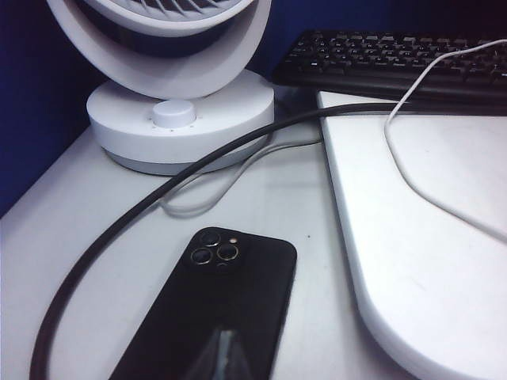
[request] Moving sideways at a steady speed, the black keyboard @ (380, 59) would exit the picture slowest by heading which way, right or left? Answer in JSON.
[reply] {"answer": "left"}
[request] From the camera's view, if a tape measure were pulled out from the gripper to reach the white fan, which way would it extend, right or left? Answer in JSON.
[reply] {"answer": "left"}
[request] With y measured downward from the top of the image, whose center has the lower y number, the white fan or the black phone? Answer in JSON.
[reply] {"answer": "the white fan"}
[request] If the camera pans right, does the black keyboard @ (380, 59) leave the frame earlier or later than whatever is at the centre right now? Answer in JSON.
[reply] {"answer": "later"}
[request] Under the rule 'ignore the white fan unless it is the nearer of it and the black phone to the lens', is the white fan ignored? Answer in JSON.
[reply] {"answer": "yes"}
